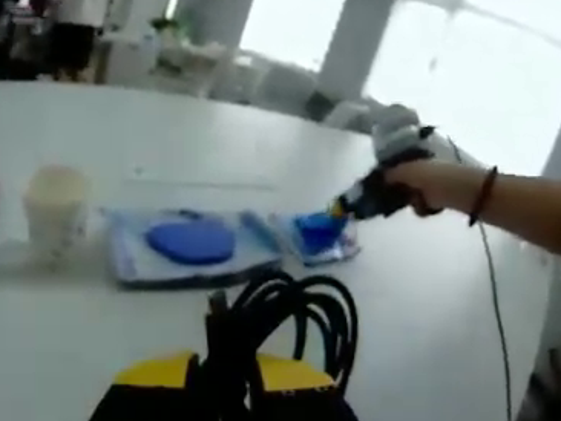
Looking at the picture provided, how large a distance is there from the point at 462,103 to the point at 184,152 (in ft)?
7.660

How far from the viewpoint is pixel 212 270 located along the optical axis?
0.324 meters

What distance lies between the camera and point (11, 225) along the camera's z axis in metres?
0.260

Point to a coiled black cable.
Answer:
(241, 336)

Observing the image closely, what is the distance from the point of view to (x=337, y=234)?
1.582 feet

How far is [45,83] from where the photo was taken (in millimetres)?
703

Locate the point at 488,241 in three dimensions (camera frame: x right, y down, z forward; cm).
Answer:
(71.9, 9.7, 94.6)

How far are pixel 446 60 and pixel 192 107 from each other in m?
2.254

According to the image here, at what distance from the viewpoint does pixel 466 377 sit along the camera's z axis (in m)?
0.337

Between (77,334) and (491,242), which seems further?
(491,242)

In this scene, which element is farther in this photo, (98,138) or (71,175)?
(98,138)

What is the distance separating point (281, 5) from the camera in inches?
138.87

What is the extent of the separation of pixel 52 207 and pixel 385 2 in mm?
3175

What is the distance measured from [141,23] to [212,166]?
5.294m

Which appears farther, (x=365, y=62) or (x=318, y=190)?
(x=365, y=62)

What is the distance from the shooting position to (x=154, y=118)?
2.301 feet

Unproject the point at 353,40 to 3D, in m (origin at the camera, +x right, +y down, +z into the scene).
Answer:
(0.760, -1.611, 2.780)

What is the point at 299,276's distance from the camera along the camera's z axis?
1.298 ft
